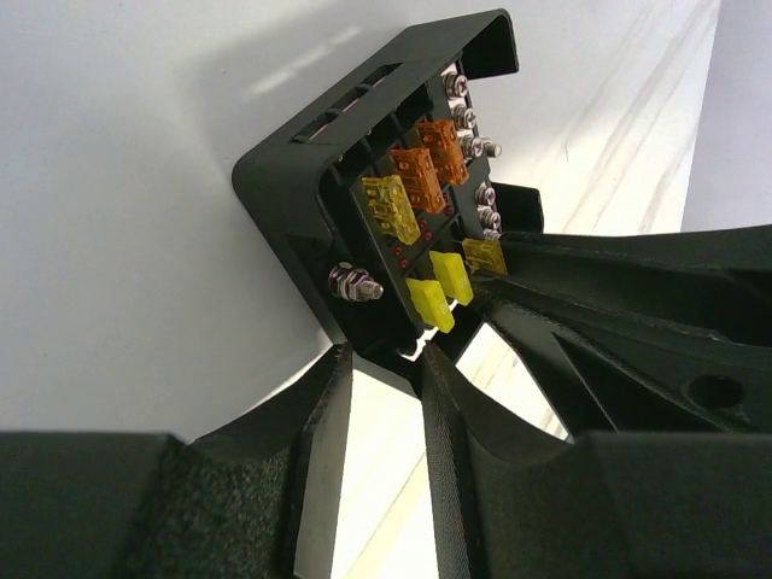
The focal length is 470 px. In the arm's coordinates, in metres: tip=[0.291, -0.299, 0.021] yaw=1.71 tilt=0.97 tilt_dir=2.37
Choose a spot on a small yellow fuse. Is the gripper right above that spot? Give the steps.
Small yellow fuse: at (484, 253)
Going straight down, the gripper lands at: (366, 348)
Error right in the picture ≈ 0.036 m
Error up in the picture ≈ 0.027 m
Picture right, in the arm's axes = (cos(yaw), sin(yaw)) = (cos(1.71), sin(1.71)) = (-0.139, 0.990)
Picture up, in the arm's axes = (-sin(yaw), cos(yaw)) = (-0.990, -0.139)
Move = error right × picture right + error up × picture up = 0.036 × (-0.139, 0.990) + 0.027 × (-0.990, -0.139) = (-0.032, 0.032) m
Target = tip + move = (0.291, -0.299) + (-0.032, 0.032) = (0.259, -0.267) m
Distance to move = √((-0.032)² + 0.032²) = 0.045 m
Lined up (within 0.02 m)? 0.045 ≥ 0.02, so no
